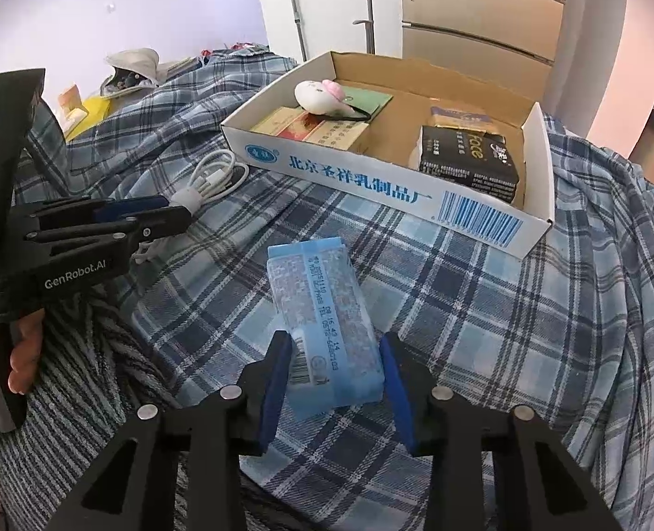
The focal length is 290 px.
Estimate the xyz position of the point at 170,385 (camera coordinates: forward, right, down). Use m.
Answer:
(0.126, -0.084, 0.064)

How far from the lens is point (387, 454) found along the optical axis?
0.106 m

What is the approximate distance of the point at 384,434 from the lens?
0.112m

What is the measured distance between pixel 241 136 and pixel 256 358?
0.157 metres

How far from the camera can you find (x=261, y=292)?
0.159 m

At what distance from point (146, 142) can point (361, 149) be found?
0.749 ft

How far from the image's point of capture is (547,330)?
0.127 meters

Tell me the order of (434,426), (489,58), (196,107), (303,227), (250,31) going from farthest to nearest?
(250,31), (489,58), (196,107), (303,227), (434,426)

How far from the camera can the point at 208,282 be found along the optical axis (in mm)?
164

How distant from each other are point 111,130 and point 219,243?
0.799 feet

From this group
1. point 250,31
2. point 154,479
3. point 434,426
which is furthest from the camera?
point 250,31

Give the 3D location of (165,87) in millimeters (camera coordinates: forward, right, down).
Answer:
(278, -215, -237)

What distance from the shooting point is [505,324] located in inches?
5.25

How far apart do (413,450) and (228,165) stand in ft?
0.734

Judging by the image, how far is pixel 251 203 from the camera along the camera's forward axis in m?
0.195

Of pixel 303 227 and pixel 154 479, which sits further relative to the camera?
pixel 303 227

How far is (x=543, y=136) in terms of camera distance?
15.9 cm

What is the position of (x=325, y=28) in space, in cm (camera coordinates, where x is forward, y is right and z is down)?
(116.1, -1.7, -129.9)

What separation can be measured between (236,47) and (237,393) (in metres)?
3.223

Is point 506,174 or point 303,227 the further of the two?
point 303,227

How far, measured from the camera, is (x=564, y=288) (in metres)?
0.139

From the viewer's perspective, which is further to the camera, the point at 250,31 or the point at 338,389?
the point at 250,31

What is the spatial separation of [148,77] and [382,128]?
0.370 m
